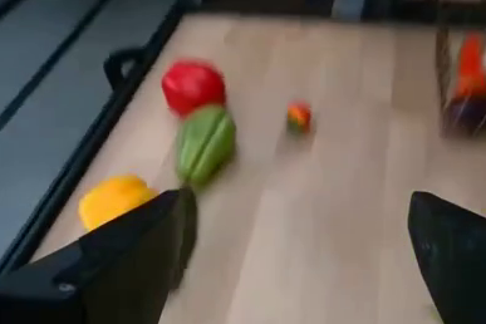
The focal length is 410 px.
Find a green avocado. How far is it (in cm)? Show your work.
Pixel: (205, 140)
Edges: (177, 145), (234, 145)
Apparent size = 234 - 177 = 57 px
Actual size ≈ 6.9 cm
Distance from the camera = focal length × actual size / apparent size = 410 × 6.9 / 57 = 49.6 cm
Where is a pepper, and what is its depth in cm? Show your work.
Pixel: (122, 194)
Edges: (79, 215), (145, 182)
Apparent size = √((145 - 79)² + (215 - 182)²) = 74 px
Actual size ≈ 7.4 cm
Distance from the camera = focal length × actual size / apparent size = 410 × 7.4 / 74 = 41.0 cm
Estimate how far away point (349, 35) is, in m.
0.682
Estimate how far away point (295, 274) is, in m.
0.423
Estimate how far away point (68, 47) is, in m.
2.263
